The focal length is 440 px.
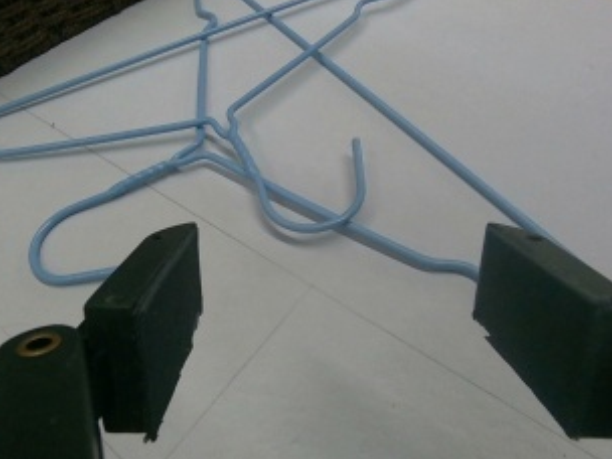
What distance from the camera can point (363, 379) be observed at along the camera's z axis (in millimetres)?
158

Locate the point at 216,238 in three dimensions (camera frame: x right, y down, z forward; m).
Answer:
(-0.042, 0.004, 0.203)

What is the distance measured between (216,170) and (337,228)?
0.246 feet

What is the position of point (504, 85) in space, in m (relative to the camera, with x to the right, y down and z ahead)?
(0.115, -0.083, 0.254)

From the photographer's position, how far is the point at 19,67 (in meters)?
0.313

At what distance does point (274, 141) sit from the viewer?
9.46 inches

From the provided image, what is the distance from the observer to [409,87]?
0.853 ft

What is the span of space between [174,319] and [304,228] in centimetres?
12.0

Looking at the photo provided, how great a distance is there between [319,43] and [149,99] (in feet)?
0.384

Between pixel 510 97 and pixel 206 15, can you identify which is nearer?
pixel 510 97

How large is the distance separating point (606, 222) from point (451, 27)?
0.174 meters

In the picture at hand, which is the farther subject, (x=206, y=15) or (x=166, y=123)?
(x=206, y=15)

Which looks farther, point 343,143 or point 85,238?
point 343,143

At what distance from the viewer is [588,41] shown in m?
0.273

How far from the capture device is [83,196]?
0.747ft

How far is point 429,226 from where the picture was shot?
7.75 inches

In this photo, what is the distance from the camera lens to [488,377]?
15.4 centimetres

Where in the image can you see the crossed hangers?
(204, 131)
